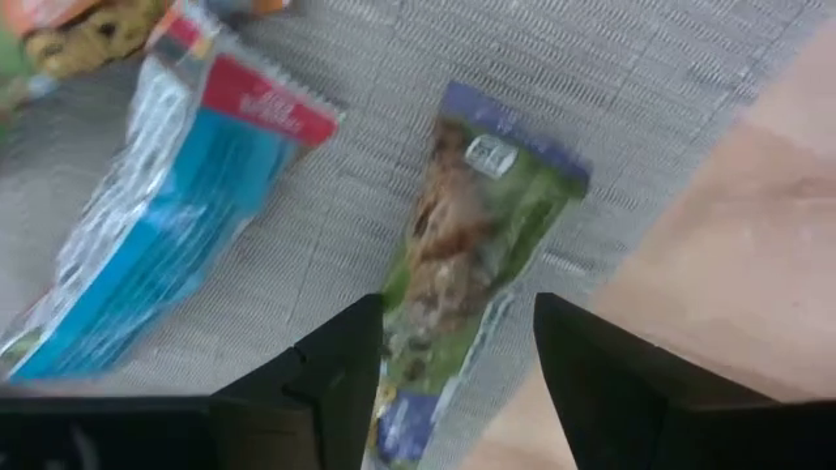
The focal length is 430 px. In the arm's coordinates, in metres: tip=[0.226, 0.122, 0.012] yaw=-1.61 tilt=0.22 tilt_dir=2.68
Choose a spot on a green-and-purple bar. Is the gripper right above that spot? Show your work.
Green-and-purple bar: pixel (472, 248)
Where the gripper would land: (459, 298)
Offset right in the picture ≈ 0.002 m
Offset up in the picture ≈ 0.014 m
Picture right, in the arm's axes = (cos(yaw), sin(yaw)) = (cos(-1.61), sin(-1.61)) = (-0.039, -0.999)
Picture up, in the arm's axes = (-sin(yaw), cos(yaw)) = (0.999, -0.039)
Move = offset right · picture right + offset up · picture up = 0.002 · (-0.039, -0.999) + 0.014 · (0.999, -0.039) = (0.014, -0.003) m
New position = tip + move = (0.226, 0.122) + (0.014, -0.003) = (0.240, 0.119) m
Distance to move = √(0.014² + (-0.003)²) = 0.014 m
Lined up (within 0.02 m)? 0.014 < 0.02, so yes
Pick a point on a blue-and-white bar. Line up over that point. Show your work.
Blue-and-white bar: pixel (196, 223)
Where the gripper would land: (459, 298)
Offset right in the picture ≈ -0.070 m
Offset up in the picture ≈ 0.018 m
Picture right, in the arm's axes = (cos(yaw), sin(yaw)) = (cos(-1.61), sin(-1.61)) = (-0.039, -0.999)
Picture up, in the arm's axes = (-sin(yaw), cos(yaw)) = (0.999, -0.039)
Move = offset right · picture right + offset up · picture up = -0.070 · (-0.039, -0.999) + 0.018 · (0.999, -0.039) = (0.021, 0.069) m
New position = tip + move = (0.226, 0.122) + (0.021, 0.069) = (0.247, 0.191) m
Distance to move = √(0.021² + 0.069²) = 0.072 m
Lined up before the move (within 0.02 m)? 0.072 ≥ 0.02, so no
